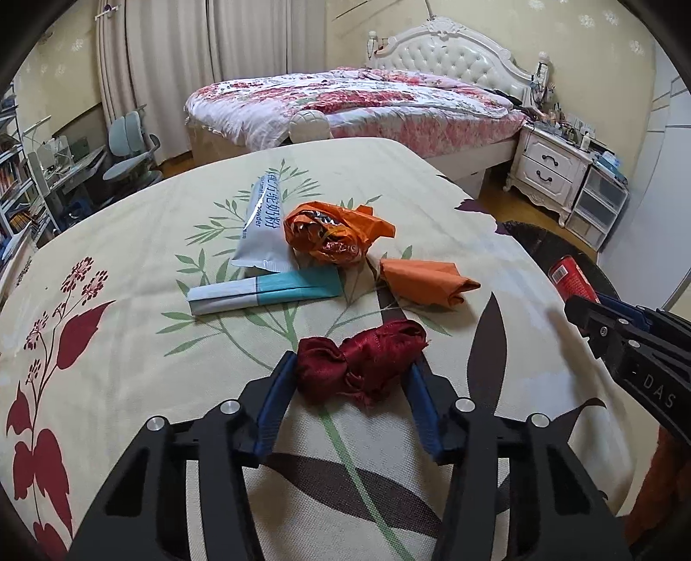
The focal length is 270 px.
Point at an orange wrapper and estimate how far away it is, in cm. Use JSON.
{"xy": [426, 283], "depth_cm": 14.1}
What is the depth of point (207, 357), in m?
0.128
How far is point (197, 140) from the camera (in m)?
1.460
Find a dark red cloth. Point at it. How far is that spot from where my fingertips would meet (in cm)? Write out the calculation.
Where the fingertips would meet: pixel (346, 359), depth ≈ 13.1 cm
Dark red cloth: pixel (358, 369), depth ≈ 10.8 cm
Ahead = object depth − fingertip depth = 10.8 − 13.1 = -2.3 cm
Right of the fingertips ≈ 0.5 cm
Down from the fingertips ≈ -0.2 cm
Total distance = √(ahead² + right² + down²) = √((-2.3)² + 0.5² + (-0.2)²) = 2.4 cm
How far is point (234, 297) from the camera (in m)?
0.144
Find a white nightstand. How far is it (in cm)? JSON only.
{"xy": [548, 170], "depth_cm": 123.8}
